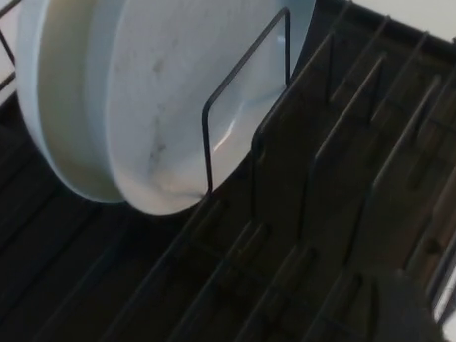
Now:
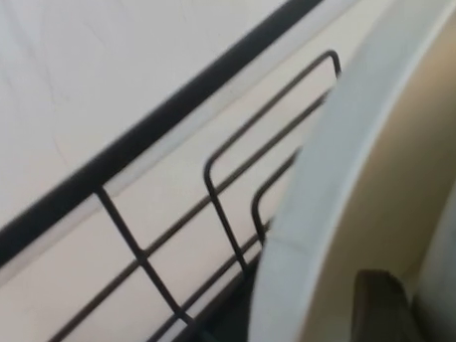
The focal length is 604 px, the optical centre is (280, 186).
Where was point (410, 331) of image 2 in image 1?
on the gripper
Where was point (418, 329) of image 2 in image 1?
on the gripper
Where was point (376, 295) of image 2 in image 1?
on the gripper
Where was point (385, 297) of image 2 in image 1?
on the gripper
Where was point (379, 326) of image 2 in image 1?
on the gripper
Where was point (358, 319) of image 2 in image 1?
on the gripper
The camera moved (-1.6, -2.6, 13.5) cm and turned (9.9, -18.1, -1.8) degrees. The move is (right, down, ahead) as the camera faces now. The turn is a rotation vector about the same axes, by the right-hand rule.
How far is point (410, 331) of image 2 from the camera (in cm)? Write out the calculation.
Same point in image 1: it moves with the camera, so can't triangulate
Depth by eye ≈ 9.0 cm
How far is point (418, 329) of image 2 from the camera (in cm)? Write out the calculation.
Same point in image 1: it moves with the camera, so can't triangulate
Depth by eye ≈ 9.4 cm
